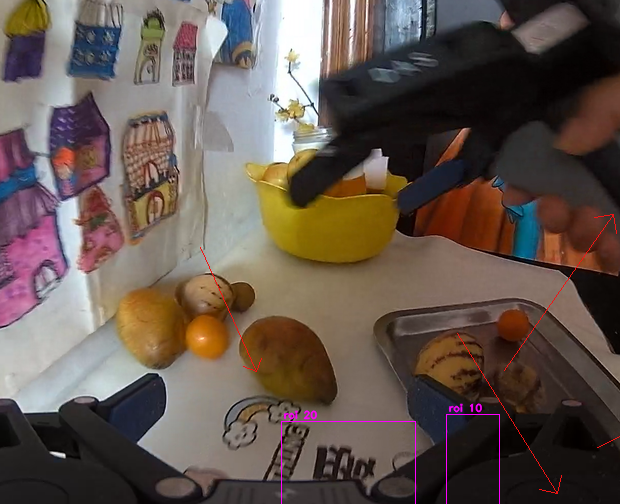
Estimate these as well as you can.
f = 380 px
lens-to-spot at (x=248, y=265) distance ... 439 mm
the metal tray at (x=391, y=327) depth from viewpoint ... 329 mm
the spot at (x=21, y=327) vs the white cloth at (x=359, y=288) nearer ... the spot at (x=21, y=327)
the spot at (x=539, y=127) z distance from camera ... 137 mm
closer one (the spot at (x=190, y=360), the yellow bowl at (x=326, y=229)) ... the spot at (x=190, y=360)
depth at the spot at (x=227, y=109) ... 416 mm
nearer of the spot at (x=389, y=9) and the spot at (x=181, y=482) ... the spot at (x=181, y=482)
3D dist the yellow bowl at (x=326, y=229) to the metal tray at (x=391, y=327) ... 135 mm
